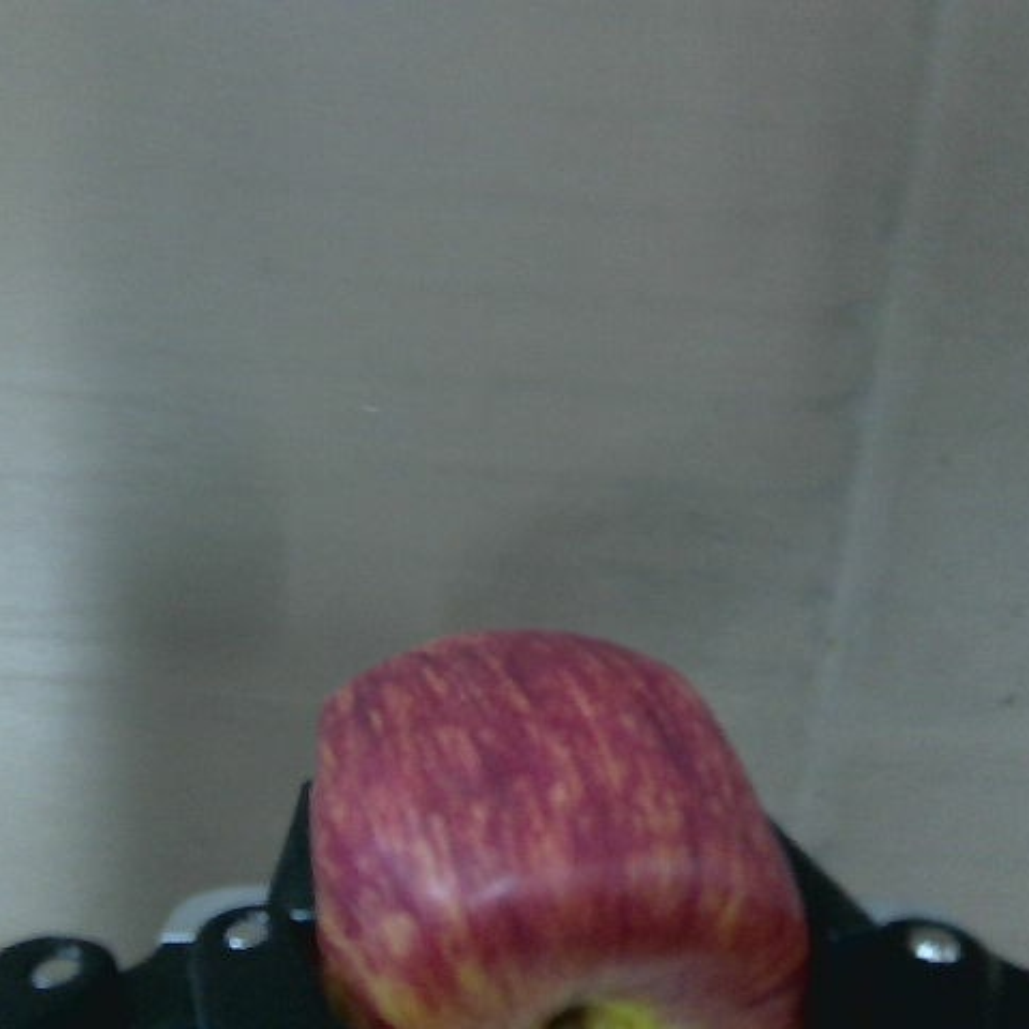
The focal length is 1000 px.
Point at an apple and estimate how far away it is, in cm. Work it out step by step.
Location: (547, 852)
Edges: (311, 829), (770, 829)
Apparent span = 770 - 311 = 459 px
Actual span ≈ 5.3 cm
Distance from the camera = focal length * actual span / apparent span = 1000 * 5.3 / 459 = 11.5 cm
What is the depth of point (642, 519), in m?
0.243
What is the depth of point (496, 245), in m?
0.232
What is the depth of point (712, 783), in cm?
11.6
